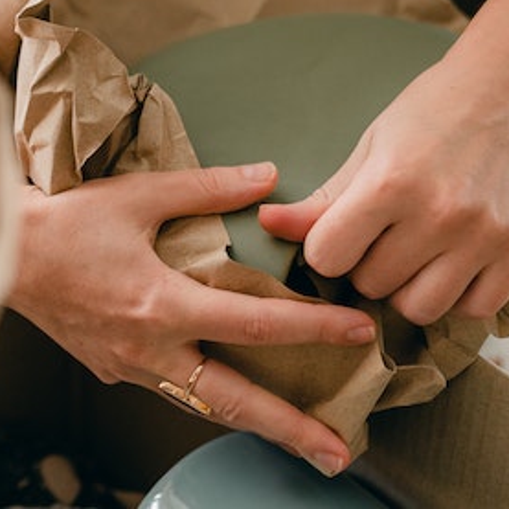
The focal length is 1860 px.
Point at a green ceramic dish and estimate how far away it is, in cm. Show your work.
Position in the image: (289, 100)
Endpoints: (197, 155), (432, 26)
Span in the image = √((432 − 197)² + (155 − 26)²) = 268 px
True span ≈ 13.1 cm
Distance from the camera = focal length × true span / span in the image = 1860 × 13.1 / 268 = 90.9 cm
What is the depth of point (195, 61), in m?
0.927
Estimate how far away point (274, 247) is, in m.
0.851
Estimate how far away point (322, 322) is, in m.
0.822
